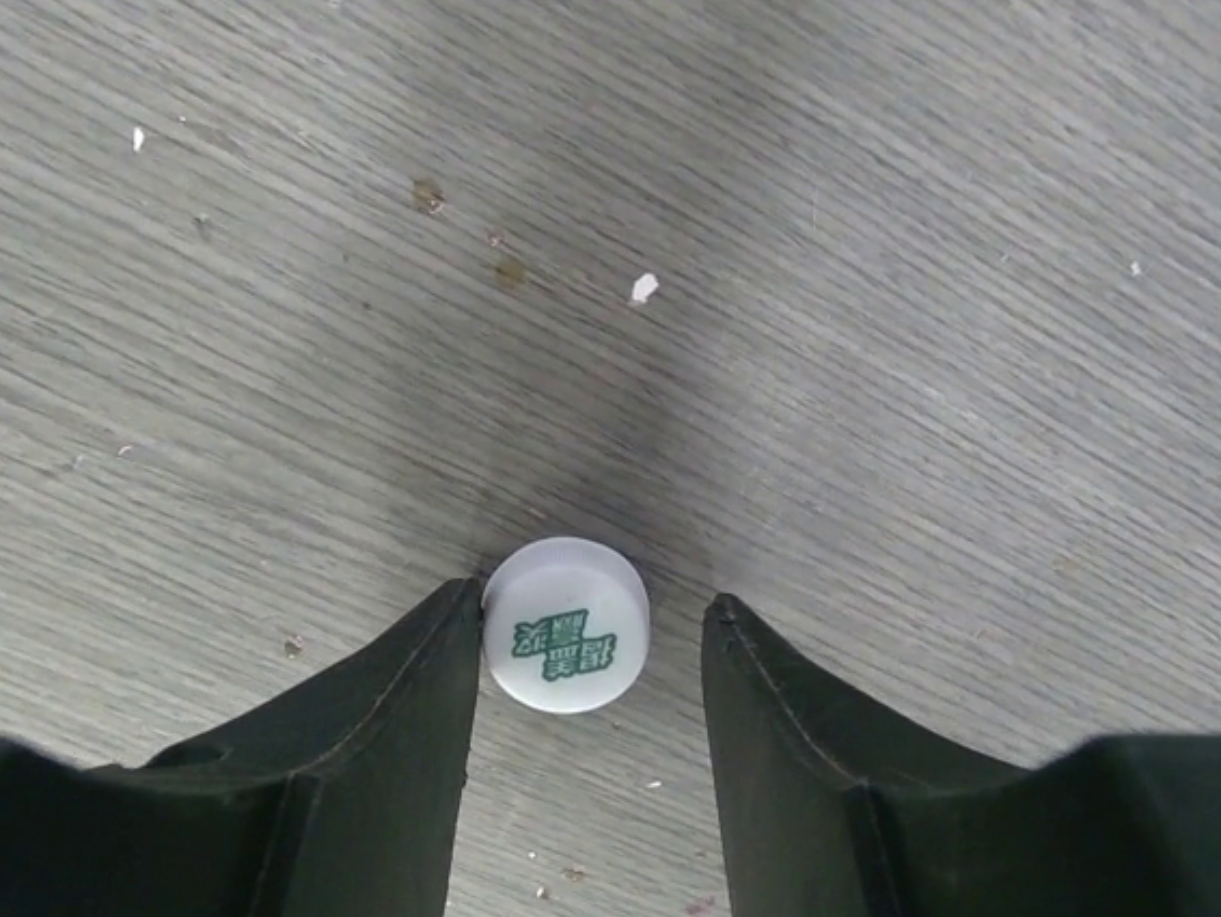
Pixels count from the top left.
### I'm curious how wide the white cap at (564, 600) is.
2.8 cm.

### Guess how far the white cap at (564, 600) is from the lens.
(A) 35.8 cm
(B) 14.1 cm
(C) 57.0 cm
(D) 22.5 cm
B

